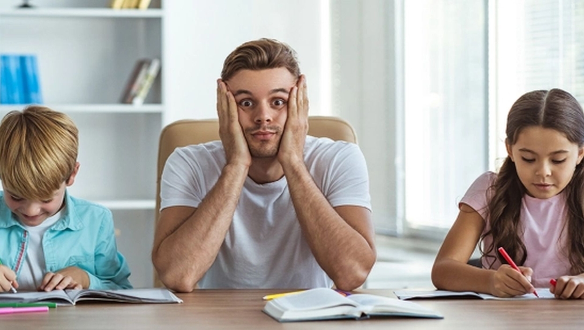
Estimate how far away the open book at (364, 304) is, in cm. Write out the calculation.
Edge pixels: (262, 310), (425, 307)
Physical span across the view: about 24.2 cm
Span in pixels = sqrt((425 - 262)^2 + (310 - 307)^2) = 163 px
Focal length: about 1200 px
Distance = focal length * physical span / span in pixels = 1200 * 24.2 / 163 = 178.2 cm
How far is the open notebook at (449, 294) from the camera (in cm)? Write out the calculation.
Edge pixels: (395, 294), (552, 293)
Physical span across the view: about 25.9 cm
Span in pixels = sqrt((552 - 395)^2 + (294 - 293)^2) = 157 px
Distance = focal length * physical span / span in pixels = 1200 * 25.9 / 157 = 198.0 cm
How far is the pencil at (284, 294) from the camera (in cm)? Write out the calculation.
Edge pixels: (263, 300), (305, 290)
Physical span across the view: about 7.0 cm
Span in pixels = sqrt((305 - 263)^2 + (300 - 290)^2) = 43 px
Distance = focal length * physical span / span in pixels = 1200 * 7.0 / 43 = 195.3 cm
